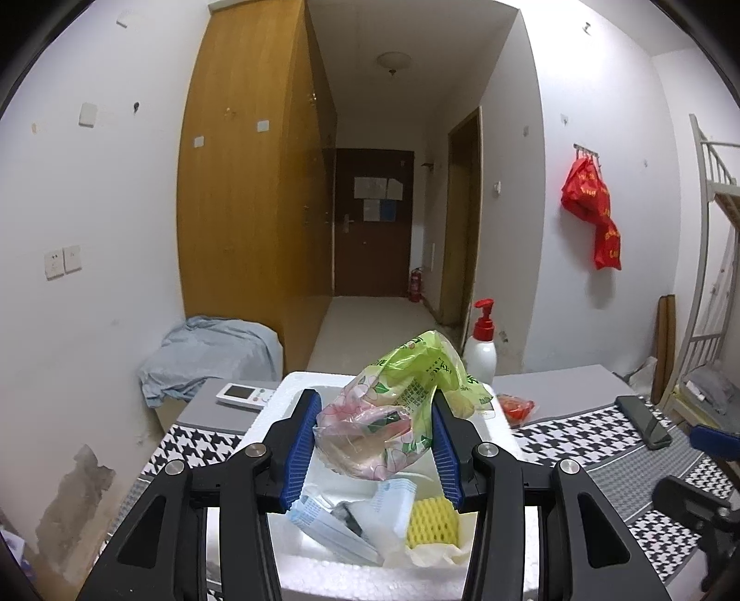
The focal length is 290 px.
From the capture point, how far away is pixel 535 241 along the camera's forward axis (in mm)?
1251

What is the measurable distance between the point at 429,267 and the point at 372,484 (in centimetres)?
335.0

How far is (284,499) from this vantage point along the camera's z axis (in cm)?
6.4

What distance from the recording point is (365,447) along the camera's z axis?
0.316 feet

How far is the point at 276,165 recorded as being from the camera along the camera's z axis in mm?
1128

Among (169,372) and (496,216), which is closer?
(169,372)

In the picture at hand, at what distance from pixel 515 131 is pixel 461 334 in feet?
5.890

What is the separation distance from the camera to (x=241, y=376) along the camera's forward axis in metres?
1.043

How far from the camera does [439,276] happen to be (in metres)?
3.020

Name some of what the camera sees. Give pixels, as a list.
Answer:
- open white foam box (292, 397)
- yellow foam fruit net (433, 525)

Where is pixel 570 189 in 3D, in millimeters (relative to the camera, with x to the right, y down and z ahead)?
(946, -634, 1009)

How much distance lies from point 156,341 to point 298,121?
4.657 feet

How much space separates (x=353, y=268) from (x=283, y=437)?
151.90 inches

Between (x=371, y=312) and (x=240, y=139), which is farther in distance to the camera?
(x=371, y=312)

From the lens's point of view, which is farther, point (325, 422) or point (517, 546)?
point (325, 422)

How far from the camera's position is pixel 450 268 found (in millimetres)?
2780

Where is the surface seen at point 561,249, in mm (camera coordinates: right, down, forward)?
(968, -368, 1193)

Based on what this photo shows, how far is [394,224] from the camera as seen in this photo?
3.682 meters
